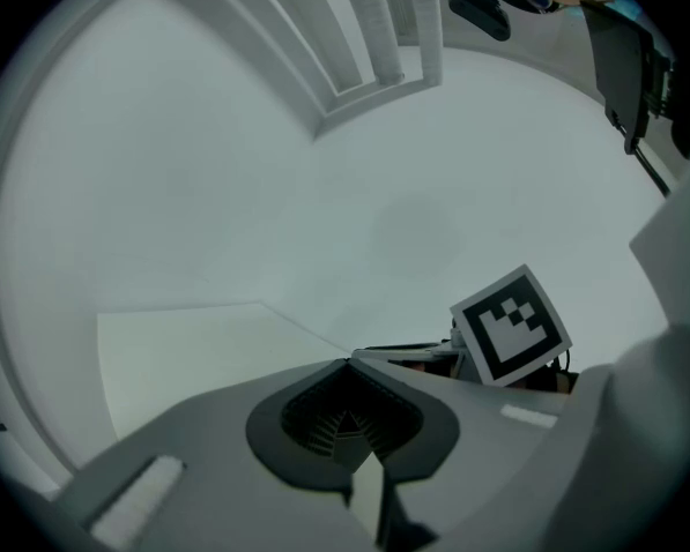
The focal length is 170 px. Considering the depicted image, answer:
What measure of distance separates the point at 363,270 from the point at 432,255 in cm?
23.9

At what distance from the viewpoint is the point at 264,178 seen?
0.60 metres

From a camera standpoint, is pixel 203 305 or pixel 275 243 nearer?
pixel 203 305

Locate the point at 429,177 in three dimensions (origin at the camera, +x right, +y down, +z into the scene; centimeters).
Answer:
(30.0, -35.7, 54.0)

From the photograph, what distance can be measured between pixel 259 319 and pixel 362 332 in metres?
0.38

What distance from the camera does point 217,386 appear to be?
266 mm

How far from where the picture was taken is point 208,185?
1.405ft

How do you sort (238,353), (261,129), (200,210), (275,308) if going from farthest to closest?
(275,308)
(261,129)
(200,210)
(238,353)

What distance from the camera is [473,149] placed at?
48.0cm

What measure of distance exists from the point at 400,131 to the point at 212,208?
771 millimetres

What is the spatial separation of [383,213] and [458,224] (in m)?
0.26

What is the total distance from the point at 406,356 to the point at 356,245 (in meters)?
0.51

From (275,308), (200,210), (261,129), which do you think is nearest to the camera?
(200,210)

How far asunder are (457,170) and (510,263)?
374mm

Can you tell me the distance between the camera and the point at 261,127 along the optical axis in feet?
1.62

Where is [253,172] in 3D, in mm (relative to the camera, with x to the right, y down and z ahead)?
(-337, -381, 550)

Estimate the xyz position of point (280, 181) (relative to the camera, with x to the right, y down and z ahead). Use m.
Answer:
(-0.277, -0.401, 0.670)

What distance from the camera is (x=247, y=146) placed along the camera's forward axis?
486mm

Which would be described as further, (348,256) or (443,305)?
(348,256)

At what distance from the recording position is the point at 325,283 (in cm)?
65.6

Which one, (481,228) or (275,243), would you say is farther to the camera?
(275,243)

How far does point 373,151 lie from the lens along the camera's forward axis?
62.2 centimetres

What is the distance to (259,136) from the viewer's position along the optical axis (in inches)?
19.87
